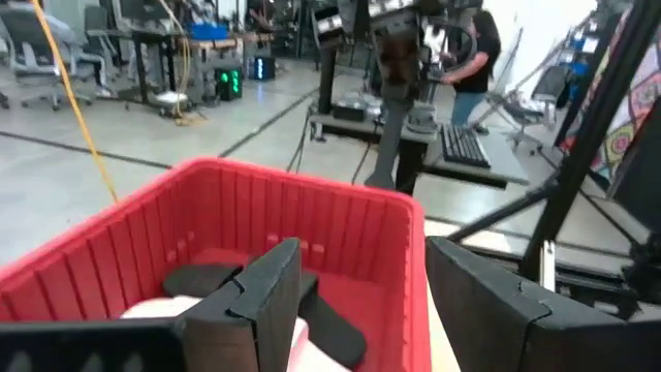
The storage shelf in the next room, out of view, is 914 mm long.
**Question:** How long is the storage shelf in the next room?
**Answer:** The storage shelf is 914 mm long.

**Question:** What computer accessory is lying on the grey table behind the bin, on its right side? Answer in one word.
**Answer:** Keyboard

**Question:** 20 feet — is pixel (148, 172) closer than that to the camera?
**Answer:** yep

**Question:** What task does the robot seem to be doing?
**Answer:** Picking items from a bin

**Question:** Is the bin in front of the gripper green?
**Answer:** No, it's red.

